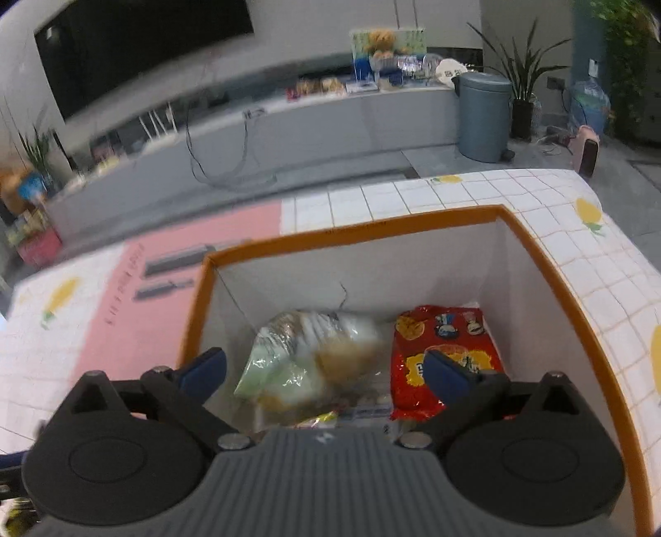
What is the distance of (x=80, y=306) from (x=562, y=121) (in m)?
2.419

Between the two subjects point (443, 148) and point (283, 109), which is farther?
point (443, 148)

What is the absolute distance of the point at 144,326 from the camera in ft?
1.022

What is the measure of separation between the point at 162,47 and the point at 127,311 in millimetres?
1396

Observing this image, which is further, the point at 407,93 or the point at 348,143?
the point at 348,143

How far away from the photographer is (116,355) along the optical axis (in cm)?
28.7

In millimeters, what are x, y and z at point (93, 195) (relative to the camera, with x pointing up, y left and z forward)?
(458, 1280, 1305)

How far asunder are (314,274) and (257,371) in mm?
78

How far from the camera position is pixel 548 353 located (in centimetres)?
15.2

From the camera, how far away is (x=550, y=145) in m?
1.258

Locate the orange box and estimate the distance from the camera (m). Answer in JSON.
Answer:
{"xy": [558, 281], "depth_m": 0.135}

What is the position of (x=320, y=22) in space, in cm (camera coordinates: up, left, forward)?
(119.7, 2.5, 108.4)

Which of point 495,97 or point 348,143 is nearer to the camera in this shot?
point 495,97

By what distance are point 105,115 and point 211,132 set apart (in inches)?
30.29

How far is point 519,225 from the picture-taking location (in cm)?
16.5

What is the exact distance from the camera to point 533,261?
15.8 centimetres

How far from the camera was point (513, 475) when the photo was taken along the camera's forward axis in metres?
0.042

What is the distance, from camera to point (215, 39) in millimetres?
1019
